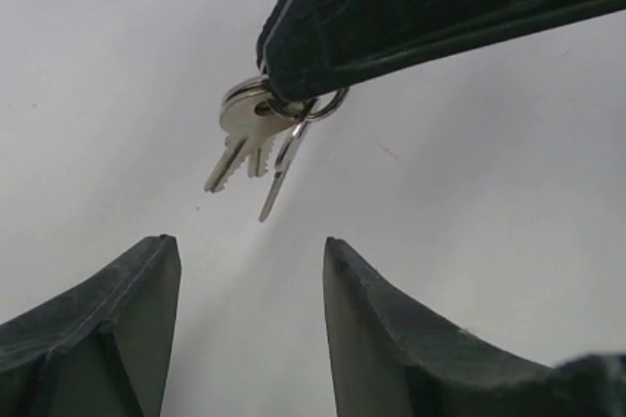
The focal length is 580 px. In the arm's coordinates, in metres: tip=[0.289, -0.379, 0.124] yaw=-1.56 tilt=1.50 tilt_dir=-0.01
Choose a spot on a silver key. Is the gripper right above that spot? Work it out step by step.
Silver key: at (249, 122)
Going straight down, the gripper lands at: (189, 372)
Gap right in the image ≈ -0.006 m (measured in the arm's xy plane; from this camera angle, the point appears right of the landing spot)
Gap up in the image ≈ 0.018 m
Image right, in the arm's axes = (cos(yaw), sin(yaw)) = (cos(-1.56), sin(-1.56)) = (0.011, -1.000)
Image up, in the arm's axes = (-sin(yaw), cos(yaw)) = (1.000, 0.011)
Move = gap right · image right + gap up · image up = -0.006 · (0.011, -1.000) + 0.018 · (1.000, 0.011) = (0.018, 0.006) m
Target = tip + move = (0.289, -0.379) + (0.018, 0.006) = (0.307, -0.373) m
Distance to move = √(0.018² + 0.006²) = 0.019 m
Lined up (within 0.02 m)? 0.019 < 0.02, so yes
